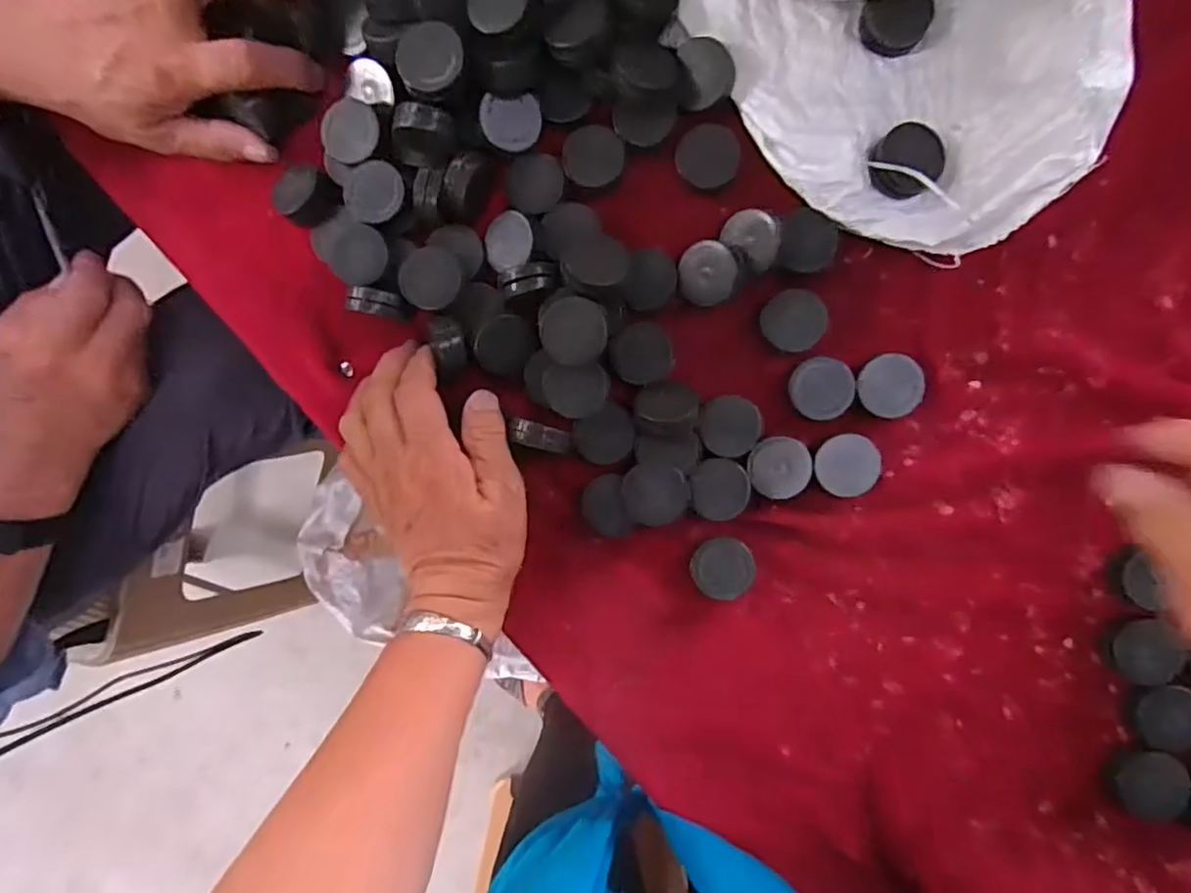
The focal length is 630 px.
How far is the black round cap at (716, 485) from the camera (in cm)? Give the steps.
Opposite edges: (720, 458), (720, 521)
True size: about 3.3 cm
Apparent size = 521 - 458 = 63 px
Distance from the camera = focal length * true size / apparent size = 630 * 3.3 / 63 = 33.0 cm
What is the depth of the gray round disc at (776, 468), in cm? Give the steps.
Opposite edges: (746, 468), (812, 468)
True size: about 3.5 cm
Apparent size = 812 - 746 = 66 px
Distance from the camera = focal length * true size / apparent size = 630 * 3.5 / 66 = 33.4 cm
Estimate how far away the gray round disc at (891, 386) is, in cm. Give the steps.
Opposite edges: (856, 386), (926, 386)
True size: about 3.7 cm
Apparent size = 926 - 856 = 70 px
Distance from the camera = focal length * true size / apparent size = 630 * 3.7 / 70 = 33.3 cm
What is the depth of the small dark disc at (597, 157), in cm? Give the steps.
Opposite edges: (593, 124), (593, 190)
True size: about 3.5 cm
Apparent size = 190 - 124 = 66 px
Distance from the camera = focal length * true size / apparent size = 630 * 3.5 / 66 = 33.4 cm
